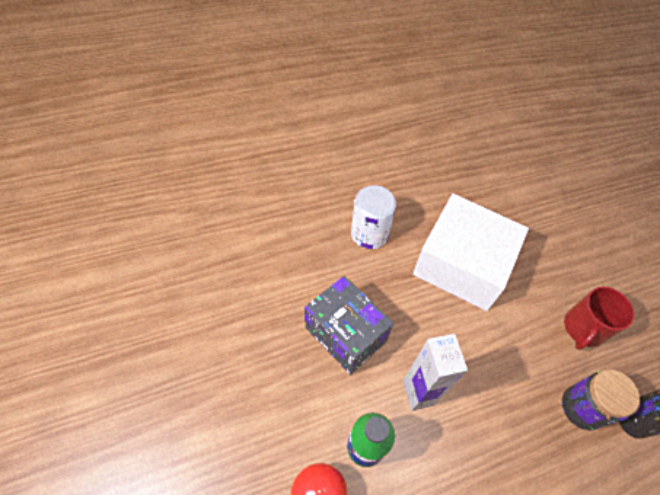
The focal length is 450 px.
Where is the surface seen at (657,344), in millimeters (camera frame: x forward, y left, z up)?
(788, -608, -179)

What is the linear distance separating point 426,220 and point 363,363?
0.332m

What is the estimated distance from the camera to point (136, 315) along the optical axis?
31.46 inches

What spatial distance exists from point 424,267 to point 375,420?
0.326 m

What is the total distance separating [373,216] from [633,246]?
57.2cm

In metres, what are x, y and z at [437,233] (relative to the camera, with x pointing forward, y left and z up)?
(0.794, -0.192, 0.025)

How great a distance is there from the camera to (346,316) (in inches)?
27.95

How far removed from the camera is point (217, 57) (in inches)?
45.95

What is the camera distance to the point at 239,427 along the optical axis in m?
0.703

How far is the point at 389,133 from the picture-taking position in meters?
1.052

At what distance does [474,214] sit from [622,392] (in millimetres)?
373

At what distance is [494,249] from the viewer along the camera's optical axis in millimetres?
780

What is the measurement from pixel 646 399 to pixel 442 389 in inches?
13.19

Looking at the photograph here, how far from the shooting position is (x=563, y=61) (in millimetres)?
1223

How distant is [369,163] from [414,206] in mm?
144

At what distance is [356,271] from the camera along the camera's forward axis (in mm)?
855

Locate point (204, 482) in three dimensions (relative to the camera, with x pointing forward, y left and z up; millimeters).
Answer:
(662, 180, -341)

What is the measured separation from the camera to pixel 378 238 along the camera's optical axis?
2.773 ft
